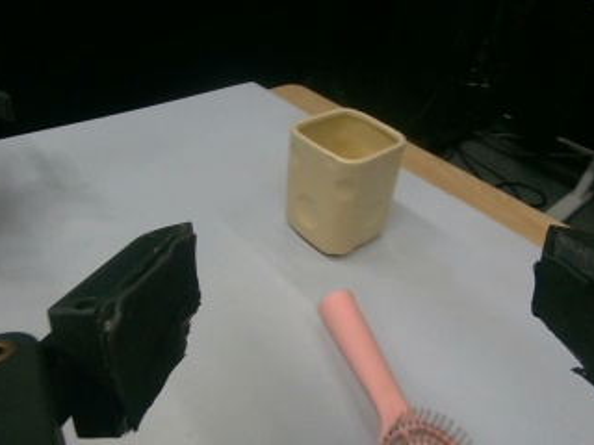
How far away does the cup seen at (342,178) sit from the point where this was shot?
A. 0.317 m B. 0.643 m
A

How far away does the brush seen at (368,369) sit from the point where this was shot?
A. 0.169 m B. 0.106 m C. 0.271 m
C

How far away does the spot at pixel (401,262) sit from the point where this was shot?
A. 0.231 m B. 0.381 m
B

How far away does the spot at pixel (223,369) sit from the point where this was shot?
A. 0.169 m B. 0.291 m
B

